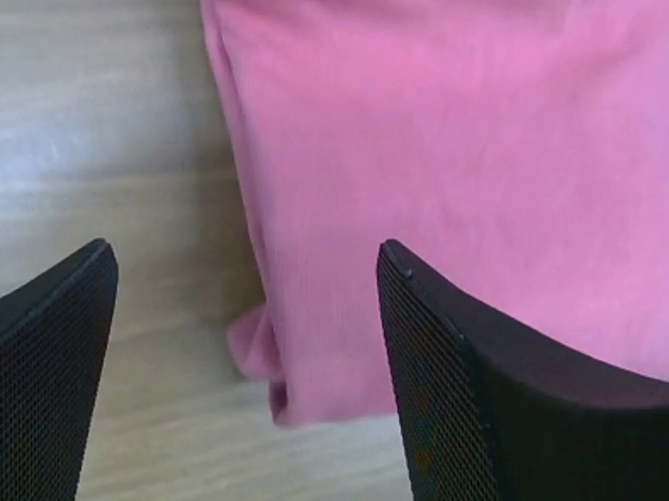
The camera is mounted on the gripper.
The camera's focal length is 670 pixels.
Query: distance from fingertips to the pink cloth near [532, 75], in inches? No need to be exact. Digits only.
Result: 6
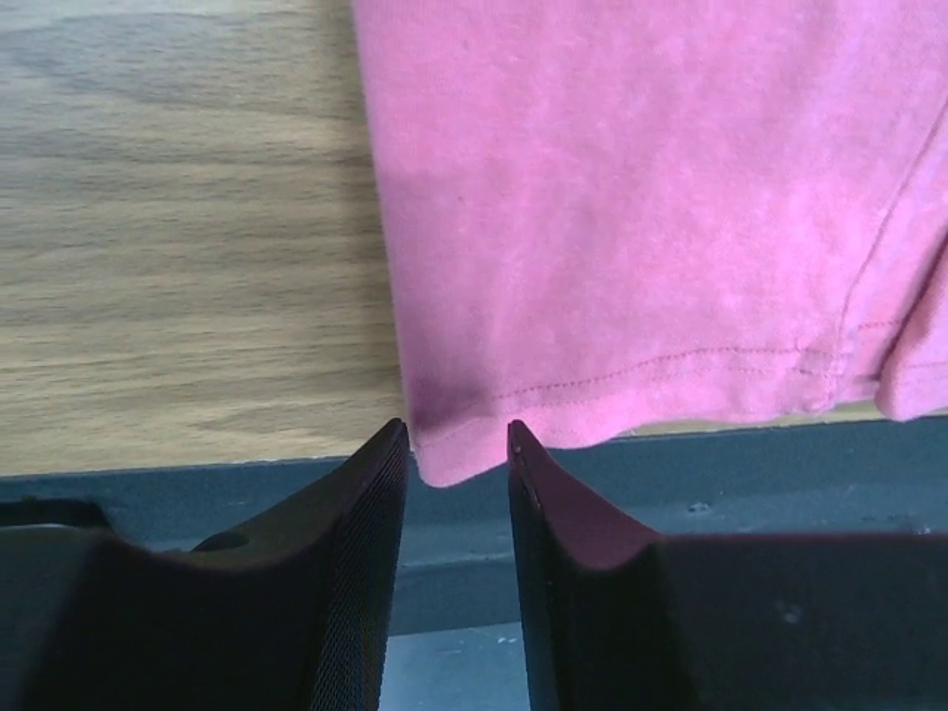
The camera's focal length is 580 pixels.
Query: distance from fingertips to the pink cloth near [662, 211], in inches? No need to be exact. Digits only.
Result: 3
